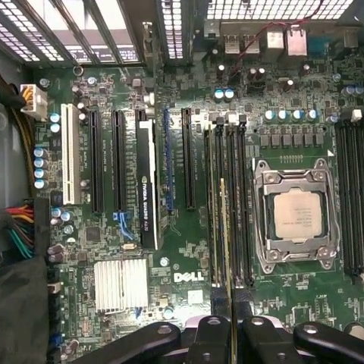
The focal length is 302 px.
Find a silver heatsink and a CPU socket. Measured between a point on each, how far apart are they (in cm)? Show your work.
Silver heatsink: at (122, 285), depth ≈ 25.6 cm
CPU socket: at (296, 216), depth ≈ 26.9 cm
Gap across the image ≈ 16.2 cm
Depth gap = 26.9 - 25.6 = 1.3 cm
Straight-line distance = sqrt(gap across the image^2 + depth gap^2) = sqrt(16.2^2 + 1.3^2) = 16.3 cm
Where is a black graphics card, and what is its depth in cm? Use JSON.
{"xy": [147, 183], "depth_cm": 20.1}
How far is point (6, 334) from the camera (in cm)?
18.5
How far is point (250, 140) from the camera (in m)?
0.278
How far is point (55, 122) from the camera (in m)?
0.258
